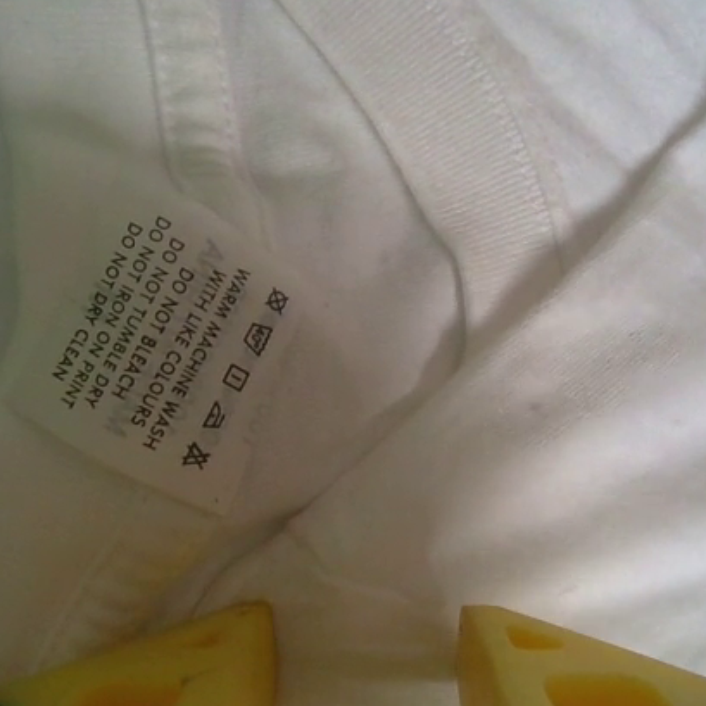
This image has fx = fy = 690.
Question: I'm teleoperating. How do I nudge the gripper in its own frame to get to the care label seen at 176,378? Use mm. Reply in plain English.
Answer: About 24 mm to the left, 34 mm up and 10 mm forward.

